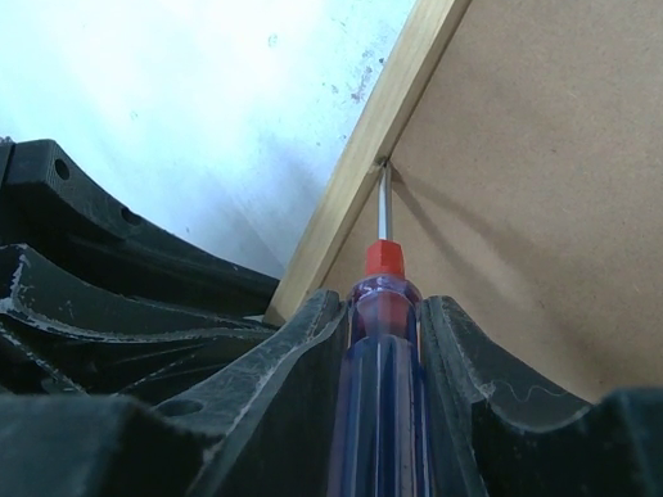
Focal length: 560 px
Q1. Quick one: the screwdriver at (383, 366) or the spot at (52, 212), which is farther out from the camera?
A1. the spot at (52, 212)

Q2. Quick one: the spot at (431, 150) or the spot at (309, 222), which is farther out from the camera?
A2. the spot at (309, 222)

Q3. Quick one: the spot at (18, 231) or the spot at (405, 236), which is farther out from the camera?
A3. the spot at (405, 236)

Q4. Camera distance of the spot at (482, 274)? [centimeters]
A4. roughly 20 centimetres

